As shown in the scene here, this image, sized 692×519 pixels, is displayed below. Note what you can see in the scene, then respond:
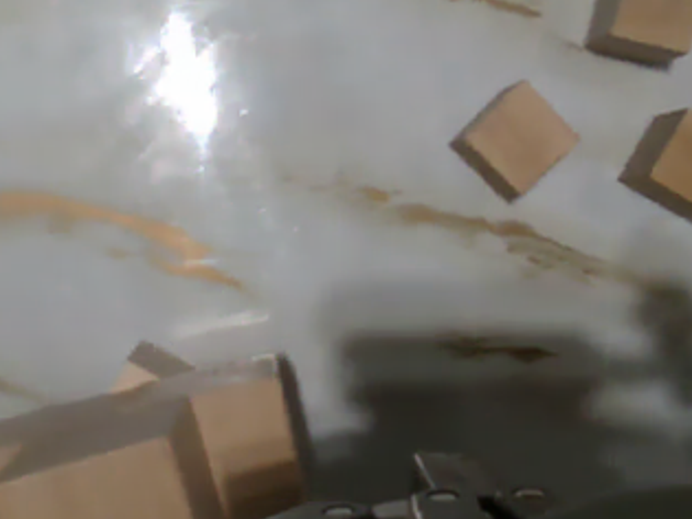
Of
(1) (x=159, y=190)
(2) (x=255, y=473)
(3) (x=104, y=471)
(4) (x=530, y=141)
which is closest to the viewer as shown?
(3) (x=104, y=471)

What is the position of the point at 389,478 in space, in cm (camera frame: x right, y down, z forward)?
(1.7, 8.8, 40.2)

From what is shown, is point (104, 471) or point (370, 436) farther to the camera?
point (370, 436)

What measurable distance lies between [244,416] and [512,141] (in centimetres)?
14.2

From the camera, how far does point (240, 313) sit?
1.288 feet

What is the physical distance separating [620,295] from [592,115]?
0.234 feet

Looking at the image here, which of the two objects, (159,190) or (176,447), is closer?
(176,447)

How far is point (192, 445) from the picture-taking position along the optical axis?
27.9cm

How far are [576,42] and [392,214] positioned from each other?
0.316 feet

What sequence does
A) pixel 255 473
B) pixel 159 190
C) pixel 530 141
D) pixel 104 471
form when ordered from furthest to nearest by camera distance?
pixel 159 190 → pixel 530 141 → pixel 255 473 → pixel 104 471

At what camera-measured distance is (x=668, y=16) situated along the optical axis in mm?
362

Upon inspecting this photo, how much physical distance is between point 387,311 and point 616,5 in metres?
0.141

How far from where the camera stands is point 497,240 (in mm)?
395

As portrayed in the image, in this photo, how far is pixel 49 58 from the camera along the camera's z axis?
379 mm

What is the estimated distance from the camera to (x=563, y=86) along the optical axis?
15.36 inches

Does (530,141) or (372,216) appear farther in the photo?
(372,216)

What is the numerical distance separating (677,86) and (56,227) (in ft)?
0.812

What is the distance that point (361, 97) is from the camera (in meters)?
0.387

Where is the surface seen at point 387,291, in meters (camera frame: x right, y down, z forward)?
(0.016, 0.013, 0.395)

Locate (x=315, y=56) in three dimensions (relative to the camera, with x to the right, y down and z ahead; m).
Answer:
(-0.012, -0.079, 0.385)

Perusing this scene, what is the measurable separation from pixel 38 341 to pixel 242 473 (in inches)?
5.32

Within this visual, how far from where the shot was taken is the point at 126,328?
1.283ft

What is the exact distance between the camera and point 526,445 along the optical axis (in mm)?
403
